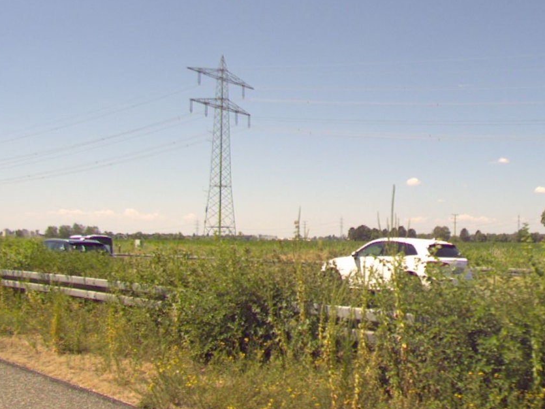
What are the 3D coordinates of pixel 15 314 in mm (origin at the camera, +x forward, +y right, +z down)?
(11423, -4053, 1744)

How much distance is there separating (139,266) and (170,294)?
1420mm

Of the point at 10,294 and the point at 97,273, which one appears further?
the point at 10,294

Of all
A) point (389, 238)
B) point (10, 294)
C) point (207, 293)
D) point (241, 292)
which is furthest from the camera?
point (10, 294)

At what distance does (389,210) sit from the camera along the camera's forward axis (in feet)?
17.0

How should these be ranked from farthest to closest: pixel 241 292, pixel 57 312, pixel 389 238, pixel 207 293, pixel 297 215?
pixel 57 312 → pixel 207 293 → pixel 241 292 → pixel 297 215 → pixel 389 238

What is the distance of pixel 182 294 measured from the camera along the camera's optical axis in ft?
25.7

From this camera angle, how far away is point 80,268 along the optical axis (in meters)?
10.4

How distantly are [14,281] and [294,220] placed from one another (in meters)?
7.59

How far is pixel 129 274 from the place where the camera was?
972cm

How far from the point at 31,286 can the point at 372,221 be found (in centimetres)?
833

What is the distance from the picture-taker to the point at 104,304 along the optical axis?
9849 millimetres

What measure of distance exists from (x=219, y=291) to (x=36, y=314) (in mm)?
5109

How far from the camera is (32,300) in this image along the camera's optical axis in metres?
12.0

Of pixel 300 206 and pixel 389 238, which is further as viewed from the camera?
pixel 300 206

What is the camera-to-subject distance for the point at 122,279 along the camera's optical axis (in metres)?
9.51

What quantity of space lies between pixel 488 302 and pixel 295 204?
2189 mm

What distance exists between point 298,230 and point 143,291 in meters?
2.68

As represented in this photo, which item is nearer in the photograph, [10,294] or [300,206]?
[300,206]

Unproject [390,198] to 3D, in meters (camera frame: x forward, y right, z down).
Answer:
(5.20, 0.97, -0.04)

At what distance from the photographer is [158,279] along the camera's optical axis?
8563 mm

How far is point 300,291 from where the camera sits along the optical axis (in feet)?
21.5

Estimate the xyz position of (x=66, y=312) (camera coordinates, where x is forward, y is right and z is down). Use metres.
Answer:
(10.66, -3.06, 1.61)
